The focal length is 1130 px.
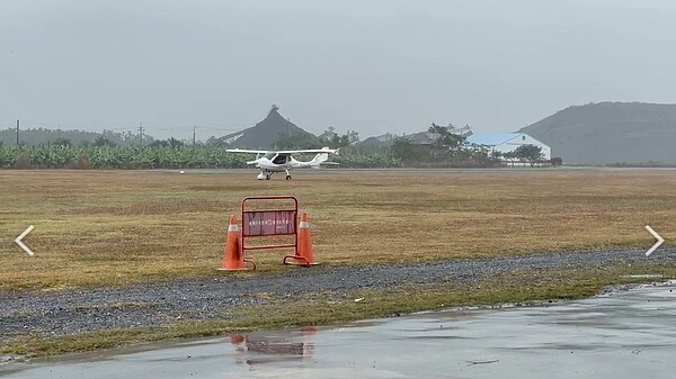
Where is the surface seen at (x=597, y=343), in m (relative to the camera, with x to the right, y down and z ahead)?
(2.43, 1.44, 10.56)

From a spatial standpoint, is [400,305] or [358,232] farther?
[358,232]

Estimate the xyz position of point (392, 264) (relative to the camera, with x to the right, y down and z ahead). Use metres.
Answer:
(0.93, 1.28, 19.19)

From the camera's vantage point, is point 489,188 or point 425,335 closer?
point 425,335

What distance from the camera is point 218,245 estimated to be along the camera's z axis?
77.0 feet

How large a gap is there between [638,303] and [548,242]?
10.6 m

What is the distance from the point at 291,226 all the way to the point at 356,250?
3295mm

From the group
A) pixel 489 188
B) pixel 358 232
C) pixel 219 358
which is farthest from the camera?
pixel 489 188

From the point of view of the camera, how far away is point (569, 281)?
1639 cm

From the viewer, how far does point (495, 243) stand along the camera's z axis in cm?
2405

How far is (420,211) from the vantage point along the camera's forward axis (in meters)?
36.5

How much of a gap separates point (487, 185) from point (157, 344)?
2146 inches

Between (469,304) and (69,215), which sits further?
(69,215)

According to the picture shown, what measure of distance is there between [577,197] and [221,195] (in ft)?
50.1

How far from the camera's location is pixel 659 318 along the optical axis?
12312 millimetres

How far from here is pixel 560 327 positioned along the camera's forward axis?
38.3ft

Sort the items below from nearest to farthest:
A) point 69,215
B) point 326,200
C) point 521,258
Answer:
point 521,258 → point 69,215 → point 326,200

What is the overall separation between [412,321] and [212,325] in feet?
7.13

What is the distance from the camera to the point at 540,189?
57.7 meters

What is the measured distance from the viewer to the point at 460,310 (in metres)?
13.2

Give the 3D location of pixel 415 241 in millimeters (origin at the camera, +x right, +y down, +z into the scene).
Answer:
(1690, 1135, 24719)

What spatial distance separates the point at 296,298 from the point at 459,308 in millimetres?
2307

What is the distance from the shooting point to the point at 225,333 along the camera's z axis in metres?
11.4
